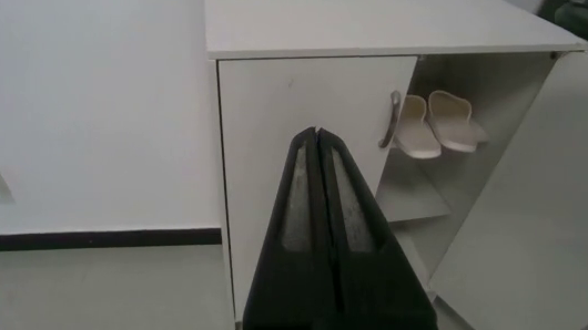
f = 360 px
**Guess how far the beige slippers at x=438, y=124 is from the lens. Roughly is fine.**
roughly 0.55 meters

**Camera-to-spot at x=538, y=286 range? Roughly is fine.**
roughly 0.55 meters

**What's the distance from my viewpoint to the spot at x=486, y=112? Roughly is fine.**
roughly 0.56 meters

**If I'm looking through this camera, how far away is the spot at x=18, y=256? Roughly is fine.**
roughly 0.81 meters

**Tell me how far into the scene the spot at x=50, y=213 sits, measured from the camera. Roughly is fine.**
roughly 0.77 meters

